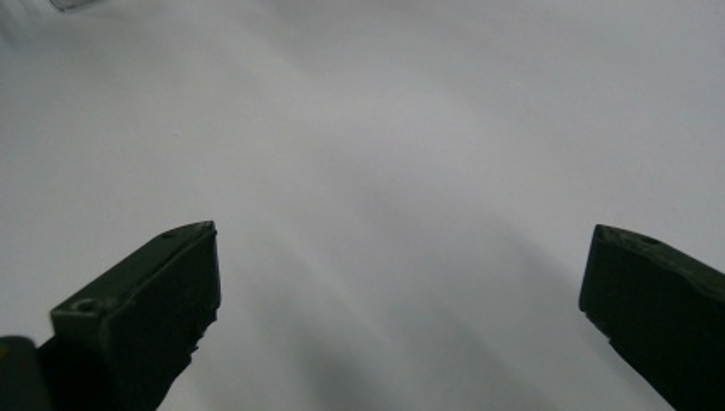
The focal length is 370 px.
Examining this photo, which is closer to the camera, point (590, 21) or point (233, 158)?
point (233, 158)

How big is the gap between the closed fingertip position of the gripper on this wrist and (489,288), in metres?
0.049

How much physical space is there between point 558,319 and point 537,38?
172 mm

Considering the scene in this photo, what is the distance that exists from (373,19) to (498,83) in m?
0.093

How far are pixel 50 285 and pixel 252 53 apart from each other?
0.152 metres

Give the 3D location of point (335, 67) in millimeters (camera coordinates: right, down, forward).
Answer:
(-15, -77, 209)

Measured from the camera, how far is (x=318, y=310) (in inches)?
5.14

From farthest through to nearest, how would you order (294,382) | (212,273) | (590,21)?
(590,21) > (294,382) > (212,273)

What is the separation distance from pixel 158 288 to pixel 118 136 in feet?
0.495

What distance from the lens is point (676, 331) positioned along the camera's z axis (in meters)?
0.066

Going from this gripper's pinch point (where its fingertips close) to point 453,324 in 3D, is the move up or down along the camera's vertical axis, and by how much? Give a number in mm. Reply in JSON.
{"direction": "down", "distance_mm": 34}

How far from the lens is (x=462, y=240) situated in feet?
0.475

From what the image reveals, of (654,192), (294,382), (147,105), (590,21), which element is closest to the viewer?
(294,382)

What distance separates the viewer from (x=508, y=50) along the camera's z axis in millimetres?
215

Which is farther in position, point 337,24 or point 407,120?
point 337,24

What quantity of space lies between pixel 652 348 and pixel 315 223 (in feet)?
0.366

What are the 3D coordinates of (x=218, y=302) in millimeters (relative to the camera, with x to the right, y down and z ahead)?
(-34, 23, 86)

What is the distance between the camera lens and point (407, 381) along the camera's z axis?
117mm

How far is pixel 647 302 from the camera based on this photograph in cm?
7.2

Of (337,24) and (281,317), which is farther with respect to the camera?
(337,24)

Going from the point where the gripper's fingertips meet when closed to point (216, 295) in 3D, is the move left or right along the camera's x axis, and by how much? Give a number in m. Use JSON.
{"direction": "left", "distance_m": 0.042}

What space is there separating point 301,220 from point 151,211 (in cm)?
6.5

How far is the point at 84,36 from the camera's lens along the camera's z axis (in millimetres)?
232

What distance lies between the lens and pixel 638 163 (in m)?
0.165

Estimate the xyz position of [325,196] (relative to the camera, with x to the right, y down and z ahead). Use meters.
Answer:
(-0.016, -0.004, 0.159)

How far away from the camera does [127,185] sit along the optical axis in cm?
16.5

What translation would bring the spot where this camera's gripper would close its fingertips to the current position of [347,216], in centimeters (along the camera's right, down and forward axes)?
(-1.5, -0.2, 4.0)
